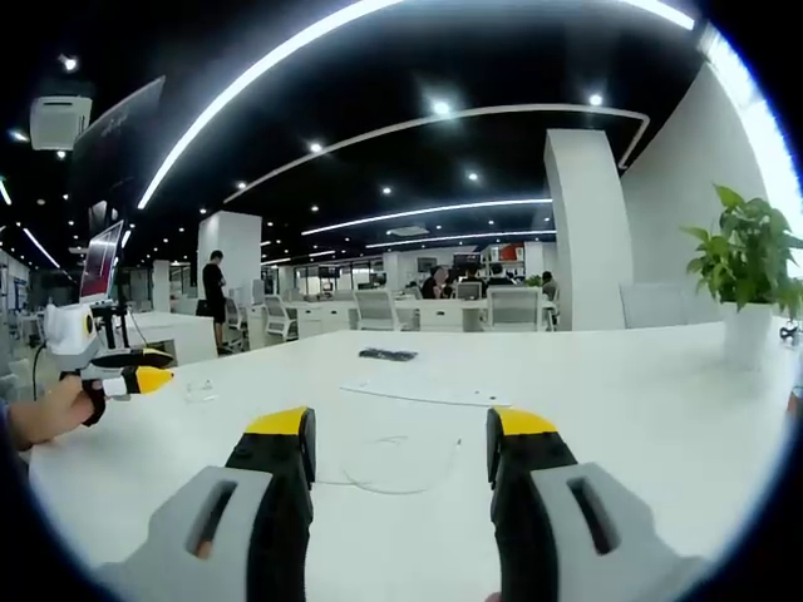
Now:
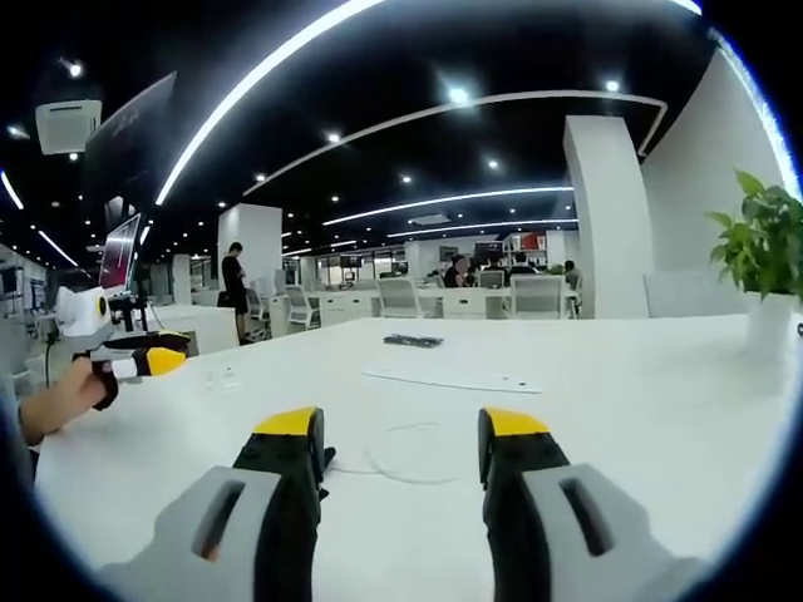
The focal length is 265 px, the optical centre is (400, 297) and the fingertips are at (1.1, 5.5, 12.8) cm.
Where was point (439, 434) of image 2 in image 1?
[415, 447]
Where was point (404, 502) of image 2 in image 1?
[379, 511]
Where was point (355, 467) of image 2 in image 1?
[331, 478]
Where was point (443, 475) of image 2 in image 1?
[417, 486]
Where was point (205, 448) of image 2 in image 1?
[189, 459]
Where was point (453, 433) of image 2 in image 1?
[428, 446]
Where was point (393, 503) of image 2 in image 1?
[369, 512]
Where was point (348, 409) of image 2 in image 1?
[325, 422]
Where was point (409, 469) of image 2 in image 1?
[383, 480]
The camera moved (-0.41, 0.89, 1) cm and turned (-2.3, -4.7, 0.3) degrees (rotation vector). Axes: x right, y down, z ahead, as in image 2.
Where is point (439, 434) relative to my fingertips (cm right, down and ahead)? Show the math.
Same point in image 1: (415, 447)
Lens distortion: too large to triangulate
Depth by eye ≈ 25.0 cm
Right of the camera ≈ 4.1 cm
Down from the camera ≈ 14.4 cm
Offset = (right, down, depth) − fingertips = (4.1, 14.4, 25.0) − (1.1, 5.5, 12.8) = (3.0, 8.9, 12.2) cm
Would closing now pinch that exact spot? no
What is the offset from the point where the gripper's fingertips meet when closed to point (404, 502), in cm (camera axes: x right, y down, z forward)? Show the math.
Same point in image 1: (379, 511)
Lens distortion: too large to triangulate
Depth by eye ≈ 15.3 cm
Right of the camera ≈ 0.3 cm
Down from the camera ≈ 15.2 cm
Offset = (right, down, depth) − fingertips = (0.3, 15.2, 15.3) − (1.1, 5.5, 12.8) = (-0.8, 9.7, 2.5) cm
Would closing now pinch that exact spot? no
